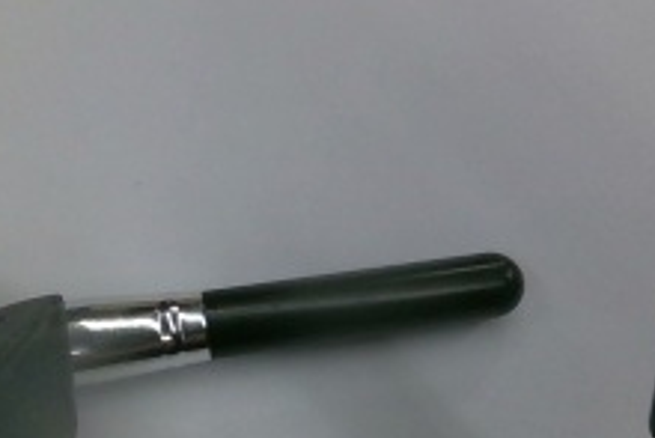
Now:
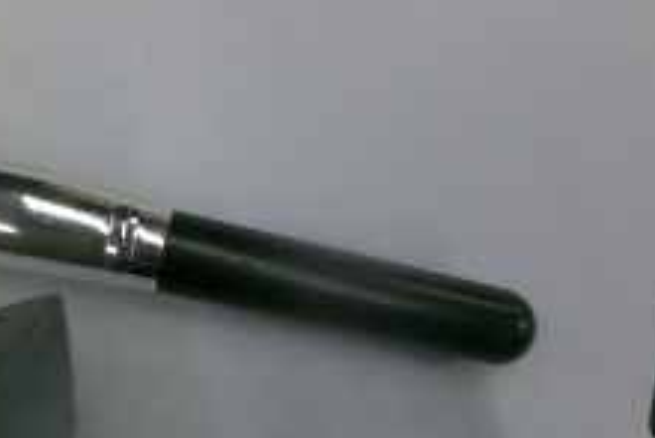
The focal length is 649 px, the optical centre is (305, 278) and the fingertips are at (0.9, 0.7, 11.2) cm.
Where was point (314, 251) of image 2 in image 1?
[322, 280]
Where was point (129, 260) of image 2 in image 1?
[182, 341]
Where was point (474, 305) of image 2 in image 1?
[463, 273]
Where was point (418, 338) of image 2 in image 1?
[421, 318]
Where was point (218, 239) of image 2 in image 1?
[245, 299]
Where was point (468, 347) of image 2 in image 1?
[471, 310]
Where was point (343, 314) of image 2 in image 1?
[362, 320]
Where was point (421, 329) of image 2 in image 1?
[427, 309]
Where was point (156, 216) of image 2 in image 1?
[190, 299]
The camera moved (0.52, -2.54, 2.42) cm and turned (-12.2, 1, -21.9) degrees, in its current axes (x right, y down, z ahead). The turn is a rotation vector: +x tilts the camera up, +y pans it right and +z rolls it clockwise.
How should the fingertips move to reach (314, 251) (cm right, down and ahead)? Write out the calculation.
In image 1: (322, 280)
Lens distortion: small
Without the rotation = (322, 280) rotated by (12.2, -1, 21.9) degrees = (336, 147)
Disparity in y = 147 − 251 = -104 px
Pixels from centre = 147 − 278 = -131 px
Depth = (focal length × move down − pixels from centre × move ahead) ÷ disparity = (649 × (-2.54) − (-131) × 2.42) ÷ (-104) = (-1648.46 − (-317.02)) ÷ (-104) = -1331.44 ÷ (-104) = 12.8 cm
Right of the camera = (x − centre x) × depth ÷ focal length = (314 − 305) × 12.8 ÷ 649 = 0.2 cm
Down from the camera = (y − centre y) × depth ÷ focal length = (251 − 278) × 12.8 ÷ 649 = -0.5 cm
Offset = (right, down, depth) − fingertips = (0.2, -0.5, 12.8) − (0.9, 0.7, 11.2) = (-0.7, -1.2, 1.6) cm
Is that point where the fingertips would close? no
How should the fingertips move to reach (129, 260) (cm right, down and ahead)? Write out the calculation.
In image 1: (182, 341)
Lens distortion: small
Without the rotation = (182, 341) rotated by (12.2, -1, 21.9) degrees = (181, 152)
Disparity in y = 152 − 260 = -108 px
Pixels from centre = 152 − 278 = -126 px
Depth = (focal length × move down − pixels from centre × move ahead) ÷ disparity = (649 × (-2.54) − (-126) × 2.42) ÷ (-108) = (-1648.46 − (-304.92)) ÷ (-108) = -1343.54 ÷ (-108) = 12.4 cm
Right of the camera = (x − centre x) × depth ÷ focal length = (129 − 305) × 12.4 ÷ 649 = -3.4 cm
Down from the camera = (y − centre y) × depth ÷ focal length = (260 − 278) × 12.4 ÷ 649 = -0.3 cm
Offset = (right, down, depth) − fingertips = (-3.4, -0.3, 12.4) − (0.9, 0.7, 11.2) = (-4.3, -1.0, 1.2) cm
Is that point where the fingertips would close? maybe
